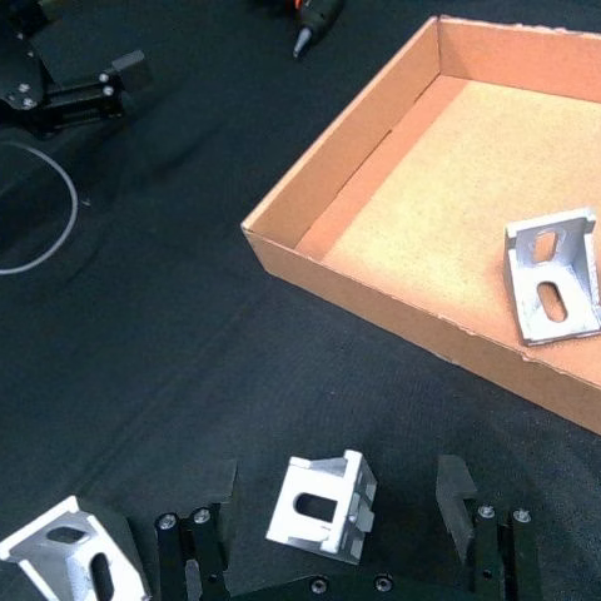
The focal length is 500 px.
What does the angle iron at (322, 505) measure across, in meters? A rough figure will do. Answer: 0.04 m.
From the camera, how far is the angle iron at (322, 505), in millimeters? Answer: 212 mm.
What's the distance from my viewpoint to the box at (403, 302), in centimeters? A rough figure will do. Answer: 21 cm.
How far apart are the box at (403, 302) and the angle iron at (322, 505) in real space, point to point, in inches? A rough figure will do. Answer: 4 in.
